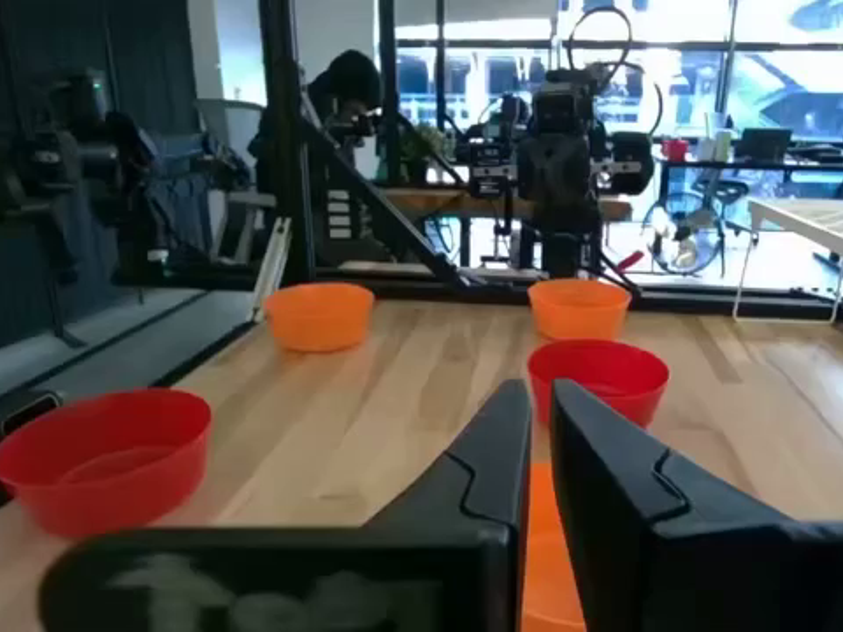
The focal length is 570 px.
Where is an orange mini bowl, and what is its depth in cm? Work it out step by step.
Location: (332, 327)
Opposite edges: (267, 317), (369, 317)
Apparent size = 369 − 267 = 102 px
Actual size ≈ 10.6 cm
Depth = focal length × actual size / apparent size = 570 × 10.6 / 102 = 59.2 cm
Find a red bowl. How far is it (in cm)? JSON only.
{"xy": [99, 466], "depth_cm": 39.8}
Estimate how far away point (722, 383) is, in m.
0.557
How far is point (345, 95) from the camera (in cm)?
187.1
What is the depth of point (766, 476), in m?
0.412
